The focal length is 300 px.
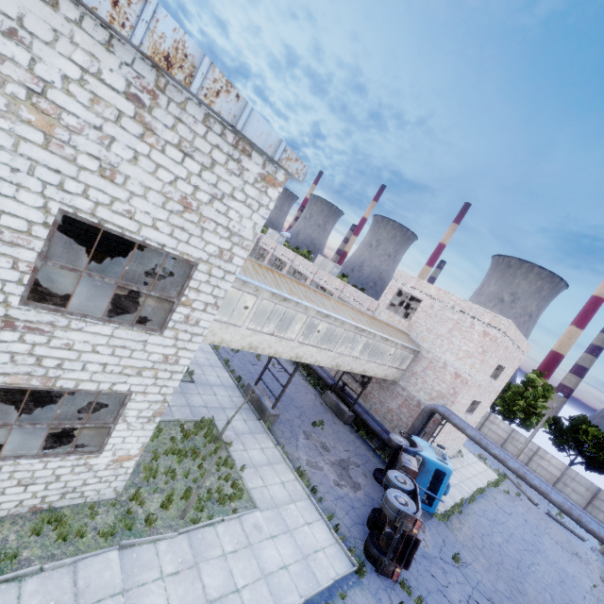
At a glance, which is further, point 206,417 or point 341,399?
point 341,399

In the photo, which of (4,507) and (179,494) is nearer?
(4,507)

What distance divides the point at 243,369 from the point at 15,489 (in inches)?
591

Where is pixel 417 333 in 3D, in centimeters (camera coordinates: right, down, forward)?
(924, 253, 2414)

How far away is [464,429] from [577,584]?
1280 centimetres

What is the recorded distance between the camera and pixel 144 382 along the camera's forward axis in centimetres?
823

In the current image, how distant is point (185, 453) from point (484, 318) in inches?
802

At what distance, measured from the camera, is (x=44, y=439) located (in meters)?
9.49

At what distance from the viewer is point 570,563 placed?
2133 centimetres

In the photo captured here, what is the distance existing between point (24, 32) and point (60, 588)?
1103cm

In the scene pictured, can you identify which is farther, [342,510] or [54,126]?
[342,510]

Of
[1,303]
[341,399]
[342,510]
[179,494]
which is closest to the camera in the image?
[1,303]

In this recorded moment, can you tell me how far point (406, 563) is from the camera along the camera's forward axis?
11688mm

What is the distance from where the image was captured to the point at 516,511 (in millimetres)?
24656

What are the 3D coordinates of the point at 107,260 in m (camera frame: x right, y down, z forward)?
(-9.02, -1.94, 13.98)

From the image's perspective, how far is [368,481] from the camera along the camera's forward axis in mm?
17469

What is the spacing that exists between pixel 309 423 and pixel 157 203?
17.2 meters

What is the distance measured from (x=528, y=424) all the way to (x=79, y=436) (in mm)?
48712

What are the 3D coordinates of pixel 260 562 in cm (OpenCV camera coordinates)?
(-138, 857, 995)

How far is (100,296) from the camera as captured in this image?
10398mm

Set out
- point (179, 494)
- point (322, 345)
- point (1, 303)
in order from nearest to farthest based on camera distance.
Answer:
1. point (1, 303)
2. point (179, 494)
3. point (322, 345)

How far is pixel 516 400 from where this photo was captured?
39.2 metres

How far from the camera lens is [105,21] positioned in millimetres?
4762
